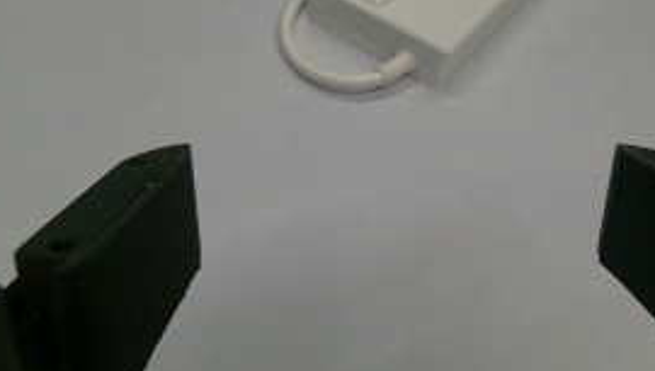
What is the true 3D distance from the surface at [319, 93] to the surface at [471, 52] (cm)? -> That's roughly 8.5cm.
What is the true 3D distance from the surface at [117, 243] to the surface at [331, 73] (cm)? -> That's roughly 18.8cm.
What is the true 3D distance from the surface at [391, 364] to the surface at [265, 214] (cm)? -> That's roughly 7.6cm.
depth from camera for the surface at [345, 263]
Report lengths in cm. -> About 20.2cm.
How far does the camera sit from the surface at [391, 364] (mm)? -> I'd estimate 180mm.
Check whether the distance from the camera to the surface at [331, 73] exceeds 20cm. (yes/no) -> yes
